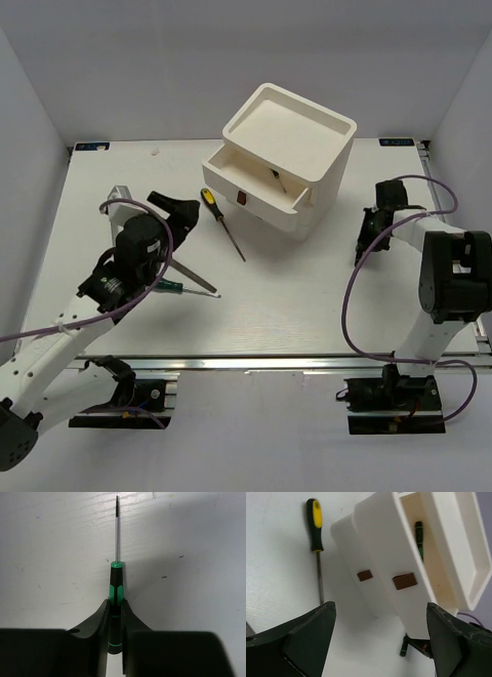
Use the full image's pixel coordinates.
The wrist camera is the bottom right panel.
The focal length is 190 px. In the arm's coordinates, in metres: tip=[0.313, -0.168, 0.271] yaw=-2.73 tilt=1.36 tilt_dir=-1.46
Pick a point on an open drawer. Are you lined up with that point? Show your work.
Open drawer: pixel (386, 540)
Going straight down, the gripper lands at: (250, 624)
Offset right in the picture ≈ 0.084 m
Offset up in the picture ≈ 0.122 m
Picture right, in the arm's axes = (cos(yaw), sin(yaw)) = (cos(-2.73), sin(-2.73)) = (-0.916, -0.400)
Picture up, in the arm's axes = (-sin(yaw), cos(yaw)) = (0.400, -0.916)
Move = offset right × picture right + offset up × picture up = 0.084 × (-0.916, -0.400) + 0.122 × (0.400, -0.916) = (-0.028, -0.145) m
New position = tip + move = (0.313, -0.168) + (-0.028, -0.145) = (0.285, -0.313) m
Length of the move = √((-0.028)² + (-0.145)²) = 0.148 m
Lined up (within 0.02 m)? 0.148 ≥ 0.02, so no
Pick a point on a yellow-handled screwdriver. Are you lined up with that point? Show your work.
Yellow-handled screwdriver: pixel (313, 520)
Going straight down, the gripper lands at: (250, 624)
Offset right in the picture ≈ 0.056 m
Offset up in the picture ≈ 0.210 m
Picture right, in the arm's axes = (cos(yaw), sin(yaw)) = (cos(-2.73), sin(-2.73)) = (-0.916, -0.400)
Picture up, in the arm's axes = (-sin(yaw), cos(yaw)) = (0.400, -0.916)
Move = offset right × picture right + offset up × picture up = 0.056 × (-0.916, -0.400) + 0.210 × (0.400, -0.916) = (0.033, -0.215) m
New position = tip + move = (0.313, -0.168) + (0.033, -0.215) = (0.346, -0.383) m
Length of the move = √(0.033² + (-0.215)²) = 0.218 m
Lined up (within 0.02 m)? 0.218 ≥ 0.02, so no
